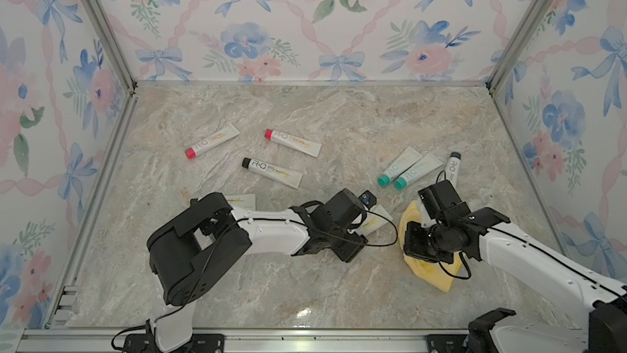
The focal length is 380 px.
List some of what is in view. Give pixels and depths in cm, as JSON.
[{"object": "black cap toothpaste tube", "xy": [289, 177], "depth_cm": 102.0}]
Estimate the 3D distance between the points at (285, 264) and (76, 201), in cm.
56.4
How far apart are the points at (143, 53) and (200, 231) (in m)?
0.798
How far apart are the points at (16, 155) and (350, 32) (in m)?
0.872
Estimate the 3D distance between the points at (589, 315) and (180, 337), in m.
0.567
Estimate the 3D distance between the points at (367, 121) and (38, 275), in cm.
90.1
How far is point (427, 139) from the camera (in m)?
1.101
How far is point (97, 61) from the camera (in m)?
1.089
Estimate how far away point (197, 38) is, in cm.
113.4
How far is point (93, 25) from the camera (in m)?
1.051
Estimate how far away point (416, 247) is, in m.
0.775
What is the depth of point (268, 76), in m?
1.253
